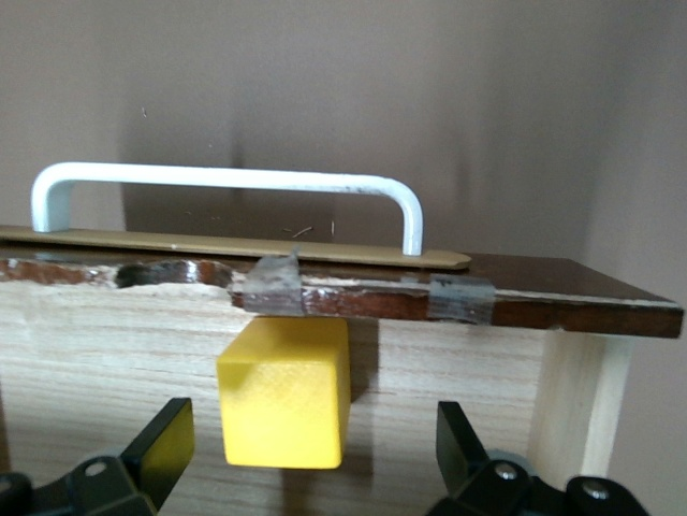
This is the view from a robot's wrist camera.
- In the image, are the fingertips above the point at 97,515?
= yes
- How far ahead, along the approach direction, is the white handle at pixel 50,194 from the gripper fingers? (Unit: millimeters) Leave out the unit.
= 26
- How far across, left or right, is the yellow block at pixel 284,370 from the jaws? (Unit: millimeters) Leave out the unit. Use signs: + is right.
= -14
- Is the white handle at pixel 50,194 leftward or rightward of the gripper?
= left
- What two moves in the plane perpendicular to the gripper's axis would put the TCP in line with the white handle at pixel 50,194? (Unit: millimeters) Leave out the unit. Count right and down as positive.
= (-117, -86)
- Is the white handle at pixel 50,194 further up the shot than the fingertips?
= yes
